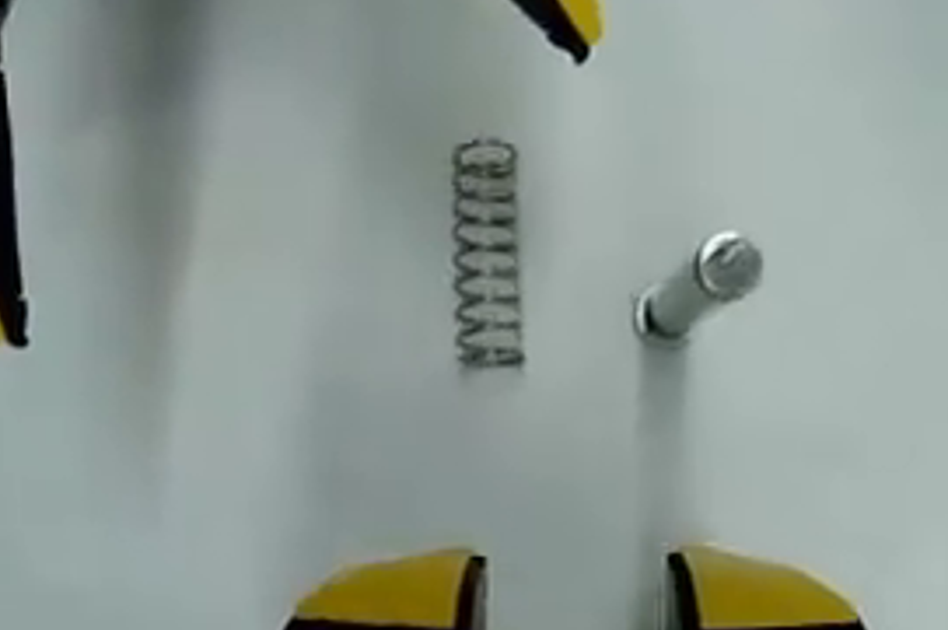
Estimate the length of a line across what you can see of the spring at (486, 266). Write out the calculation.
Actual size ≈ 5.6 cm
Edge pixels: (483, 138), (490, 365)
Apparent size = √((490 - 483)² + (365 - 138)²) = 227 px
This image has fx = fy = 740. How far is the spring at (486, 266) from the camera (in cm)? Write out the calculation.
Depth = focal length × actual size / apparent size = 740 × 5.6 / 227 = 18.3 cm
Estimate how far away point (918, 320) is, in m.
0.176
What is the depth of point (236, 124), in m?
0.184
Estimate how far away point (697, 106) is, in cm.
19.0
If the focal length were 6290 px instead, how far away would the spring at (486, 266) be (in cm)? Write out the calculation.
Depth = focal length × actual size / apparent size = 6290 × 5.6 / 227 = 155.2 cm
